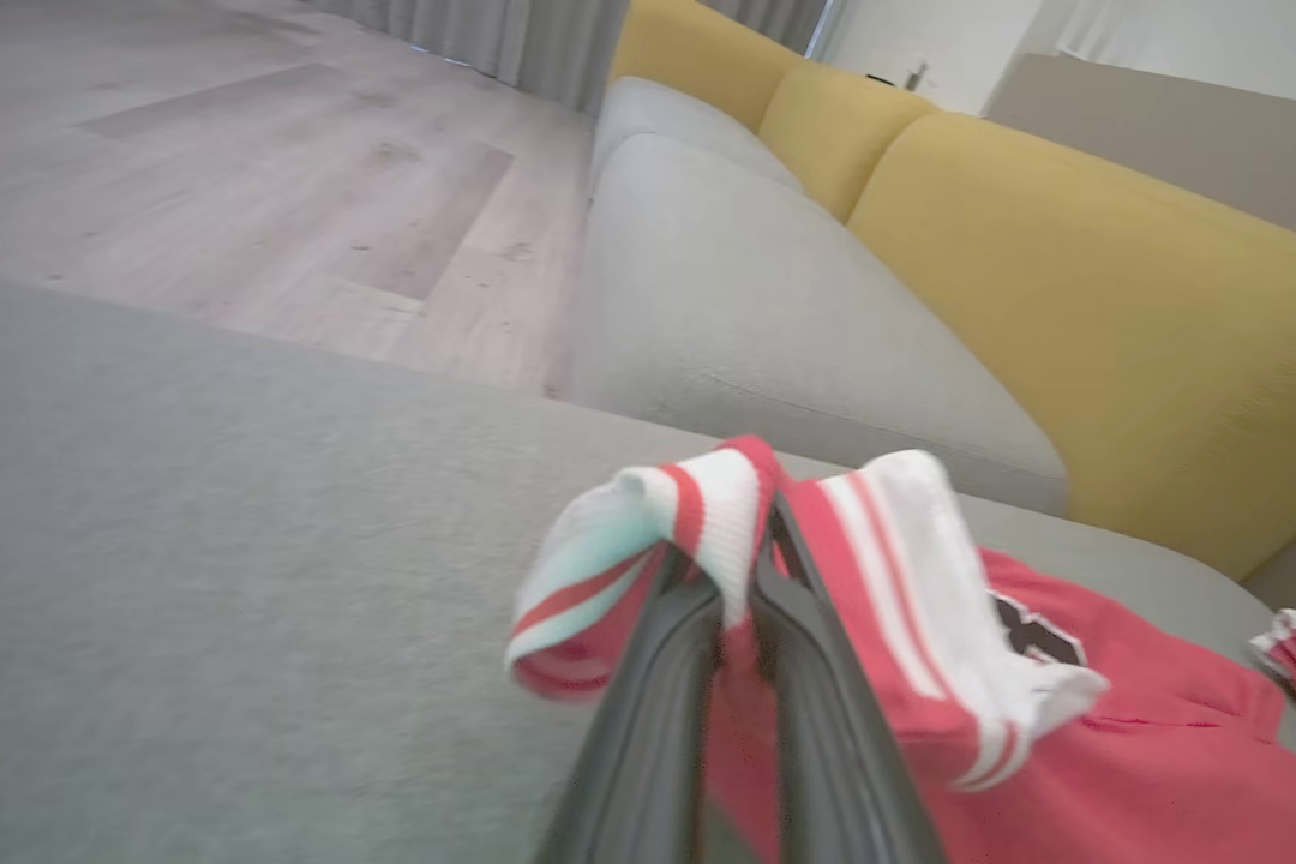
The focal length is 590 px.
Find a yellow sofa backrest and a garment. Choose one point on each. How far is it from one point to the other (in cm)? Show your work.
Yellow sofa backrest: at (1216, 358), depth ≈ 63.1 cm
Garment: at (1077, 769), depth ≈ 17.8 cm
Gap across the image ≈ 47.4 cm
Depth gap = 63.1 - 17.8 = 45.3 cm
Straight-line distance = √(gap across the image² + depth gap²) = √(47.4² + 45.3²) = 65.6 cm
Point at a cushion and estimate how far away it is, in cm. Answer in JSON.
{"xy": [757, 334], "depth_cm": 57.5}
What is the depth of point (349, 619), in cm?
17.4
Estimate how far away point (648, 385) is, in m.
0.527
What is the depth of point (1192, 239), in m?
0.698
